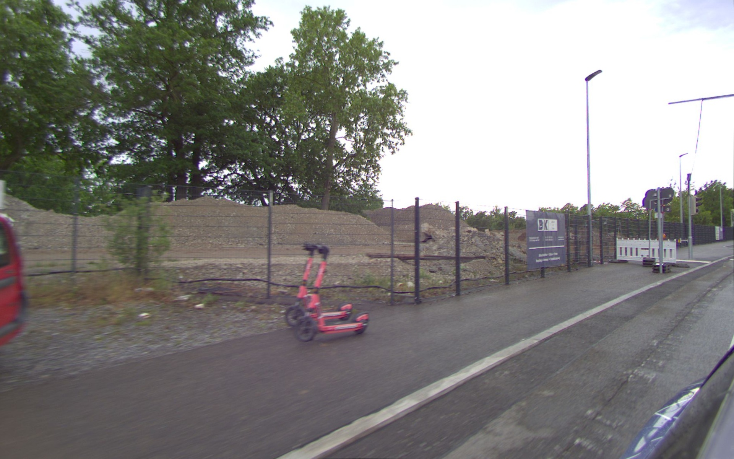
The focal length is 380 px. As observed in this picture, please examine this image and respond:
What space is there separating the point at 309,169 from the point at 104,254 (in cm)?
3076

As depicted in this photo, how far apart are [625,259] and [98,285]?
1975 cm

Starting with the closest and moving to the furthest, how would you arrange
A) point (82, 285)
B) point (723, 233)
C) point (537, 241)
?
point (82, 285)
point (537, 241)
point (723, 233)

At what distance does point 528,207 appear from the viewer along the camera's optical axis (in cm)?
1138

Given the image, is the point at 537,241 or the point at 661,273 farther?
the point at 661,273

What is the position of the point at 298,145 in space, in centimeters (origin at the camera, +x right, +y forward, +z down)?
(-607, 3625, -727)

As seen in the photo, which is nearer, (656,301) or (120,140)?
(656,301)

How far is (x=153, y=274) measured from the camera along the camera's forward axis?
7.47m

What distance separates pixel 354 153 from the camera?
1345 inches

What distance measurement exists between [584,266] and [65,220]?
23.1 metres

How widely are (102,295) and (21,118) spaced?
35334 mm

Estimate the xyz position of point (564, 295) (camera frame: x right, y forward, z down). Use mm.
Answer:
(4402, 8271, 1484)

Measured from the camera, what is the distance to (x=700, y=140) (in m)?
17.0

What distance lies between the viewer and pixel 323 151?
37255 mm

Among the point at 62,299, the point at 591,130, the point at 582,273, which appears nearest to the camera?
the point at 62,299

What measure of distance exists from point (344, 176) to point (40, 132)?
2701cm

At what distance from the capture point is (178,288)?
278 inches

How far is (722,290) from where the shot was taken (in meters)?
9.50

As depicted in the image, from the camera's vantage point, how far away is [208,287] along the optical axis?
7968mm

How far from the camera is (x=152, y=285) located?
23.3 feet

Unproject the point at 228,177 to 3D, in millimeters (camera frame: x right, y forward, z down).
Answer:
(-13221, 37465, -4495)

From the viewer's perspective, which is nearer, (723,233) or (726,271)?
(726,271)

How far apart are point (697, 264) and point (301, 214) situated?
2127 centimetres
